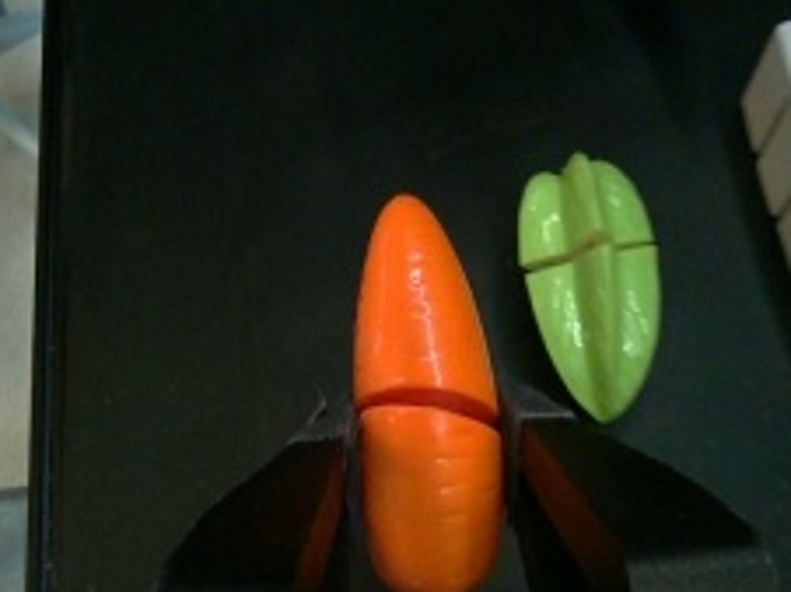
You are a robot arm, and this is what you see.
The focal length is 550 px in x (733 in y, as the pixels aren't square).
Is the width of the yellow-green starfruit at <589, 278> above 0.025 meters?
yep
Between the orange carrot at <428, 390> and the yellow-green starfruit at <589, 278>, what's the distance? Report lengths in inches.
The distance is about 4.2 inches.
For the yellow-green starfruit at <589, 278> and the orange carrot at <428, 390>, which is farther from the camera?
The yellow-green starfruit lies farther out.
